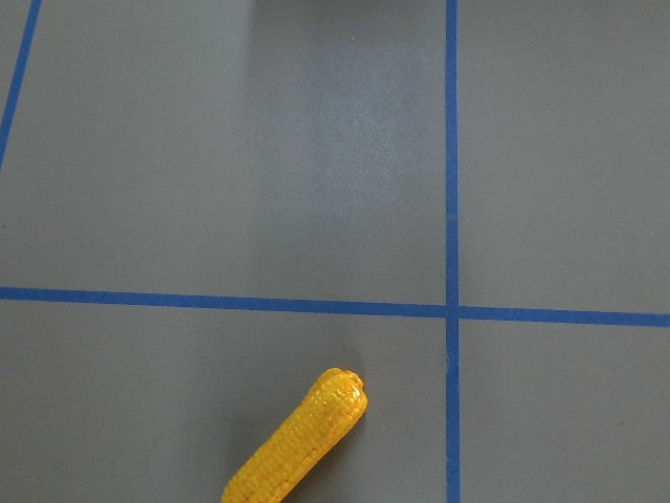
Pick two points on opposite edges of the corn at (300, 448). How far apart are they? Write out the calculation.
Actual span ≈ 3.4 cm
Edges: (277, 428), (315, 461)
Apparent span = sqrt((315 - 277)^2 + (461 - 428)^2) = 50 px
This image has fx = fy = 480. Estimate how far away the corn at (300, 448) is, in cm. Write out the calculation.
Depth = focal length * actual span / apparent span = 480 * 3.4 / 50 = 32.6 cm
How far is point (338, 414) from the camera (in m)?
0.328
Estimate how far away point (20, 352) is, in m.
0.387
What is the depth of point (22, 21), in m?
0.460
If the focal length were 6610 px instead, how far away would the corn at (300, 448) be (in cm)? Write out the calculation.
Depth = focal length * actual span / apparent span = 6610 * 3.4 / 50 = 449.5 cm
